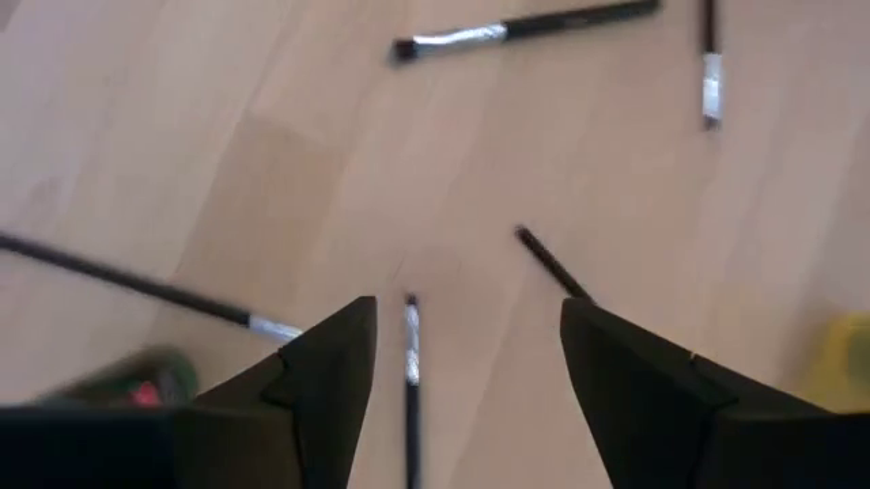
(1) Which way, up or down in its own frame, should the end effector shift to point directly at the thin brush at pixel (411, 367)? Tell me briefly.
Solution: Go down.
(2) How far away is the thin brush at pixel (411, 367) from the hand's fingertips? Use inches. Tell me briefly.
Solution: It measures 3.7 inches.
